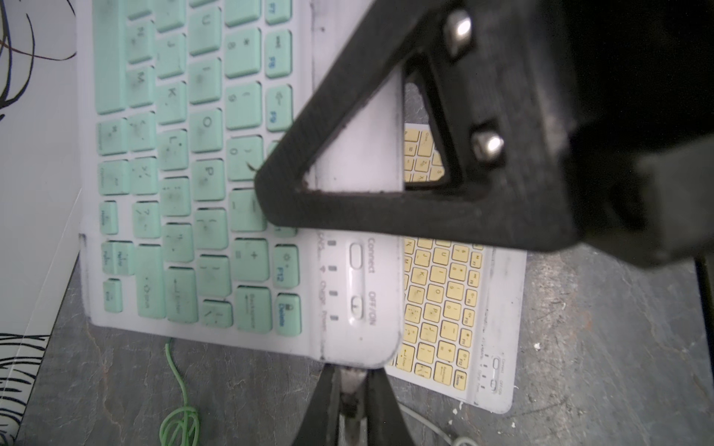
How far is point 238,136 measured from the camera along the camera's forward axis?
88 millimetres

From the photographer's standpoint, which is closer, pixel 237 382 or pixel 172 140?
pixel 172 140

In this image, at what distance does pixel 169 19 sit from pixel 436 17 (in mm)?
100

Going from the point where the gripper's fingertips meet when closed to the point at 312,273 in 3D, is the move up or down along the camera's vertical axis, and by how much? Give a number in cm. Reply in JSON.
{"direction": "up", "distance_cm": 3.5}

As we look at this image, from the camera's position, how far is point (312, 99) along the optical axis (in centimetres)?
6.5

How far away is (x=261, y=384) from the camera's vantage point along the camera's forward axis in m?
0.260

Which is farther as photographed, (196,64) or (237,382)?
(237,382)

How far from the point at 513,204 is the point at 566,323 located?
0.764 ft

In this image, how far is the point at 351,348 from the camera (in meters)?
0.083

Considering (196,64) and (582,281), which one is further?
(582,281)

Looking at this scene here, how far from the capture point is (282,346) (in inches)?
3.50

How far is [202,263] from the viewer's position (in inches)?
3.77

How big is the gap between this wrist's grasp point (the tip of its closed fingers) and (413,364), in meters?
0.160

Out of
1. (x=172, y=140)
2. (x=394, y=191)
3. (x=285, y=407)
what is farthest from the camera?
(x=285, y=407)

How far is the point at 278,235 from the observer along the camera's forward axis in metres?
0.087

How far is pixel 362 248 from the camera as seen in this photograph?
0.262 ft

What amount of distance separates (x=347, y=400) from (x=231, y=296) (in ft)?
0.177

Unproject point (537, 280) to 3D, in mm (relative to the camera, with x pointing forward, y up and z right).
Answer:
(224, -46, 165)

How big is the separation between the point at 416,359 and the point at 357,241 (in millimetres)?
194

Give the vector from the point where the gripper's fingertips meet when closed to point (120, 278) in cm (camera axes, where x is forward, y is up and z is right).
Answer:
(1.2, 2.9, -10.1)

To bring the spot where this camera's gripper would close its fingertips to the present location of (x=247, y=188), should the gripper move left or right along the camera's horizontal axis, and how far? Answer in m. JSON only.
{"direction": "left", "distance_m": 0.038}

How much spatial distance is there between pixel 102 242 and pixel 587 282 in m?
0.332

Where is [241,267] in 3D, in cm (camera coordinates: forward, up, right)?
(9.1, -1.4, -4.2)

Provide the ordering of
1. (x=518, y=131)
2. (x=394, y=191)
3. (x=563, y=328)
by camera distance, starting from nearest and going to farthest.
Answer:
1. (x=518, y=131)
2. (x=394, y=191)
3. (x=563, y=328)

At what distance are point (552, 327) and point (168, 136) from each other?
11.52 inches

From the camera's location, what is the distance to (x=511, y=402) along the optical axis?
0.674 ft

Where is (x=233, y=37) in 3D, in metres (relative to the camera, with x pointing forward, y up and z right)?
(0.086, 0.061, -0.042)
